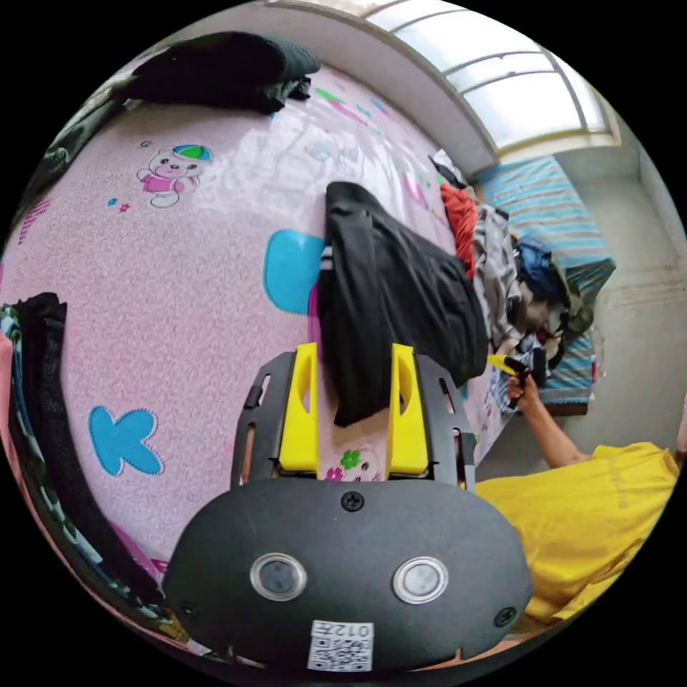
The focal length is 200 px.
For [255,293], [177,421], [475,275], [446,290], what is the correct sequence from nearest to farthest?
[177,421], [255,293], [446,290], [475,275]

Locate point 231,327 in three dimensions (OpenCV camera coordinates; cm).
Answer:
(-14.6, -3.0, 23.2)

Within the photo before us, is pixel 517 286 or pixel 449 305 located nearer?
pixel 449 305

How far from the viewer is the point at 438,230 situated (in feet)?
2.189

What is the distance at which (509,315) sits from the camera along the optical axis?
881 mm

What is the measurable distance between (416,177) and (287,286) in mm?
872

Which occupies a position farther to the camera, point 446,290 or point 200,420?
point 446,290

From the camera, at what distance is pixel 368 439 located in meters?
0.341

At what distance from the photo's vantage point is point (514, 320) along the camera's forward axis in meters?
0.897

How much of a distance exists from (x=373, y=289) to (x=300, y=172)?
0.316m

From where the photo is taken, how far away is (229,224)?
231 mm

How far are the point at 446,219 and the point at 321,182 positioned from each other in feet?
2.338

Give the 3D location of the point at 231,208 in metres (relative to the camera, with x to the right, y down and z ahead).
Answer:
(-0.175, -0.217, 0.232)

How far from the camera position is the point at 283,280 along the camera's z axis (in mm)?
280

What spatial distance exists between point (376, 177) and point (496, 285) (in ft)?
2.249

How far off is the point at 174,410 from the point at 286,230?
0.306 metres

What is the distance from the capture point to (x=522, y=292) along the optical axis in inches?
32.56

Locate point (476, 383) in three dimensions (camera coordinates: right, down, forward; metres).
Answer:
(0.541, 0.133, 0.723)

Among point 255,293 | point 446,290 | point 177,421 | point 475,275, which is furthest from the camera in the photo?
point 475,275

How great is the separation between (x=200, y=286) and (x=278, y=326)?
0.119 meters

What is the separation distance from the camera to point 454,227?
75.7 cm

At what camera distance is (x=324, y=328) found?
296 millimetres
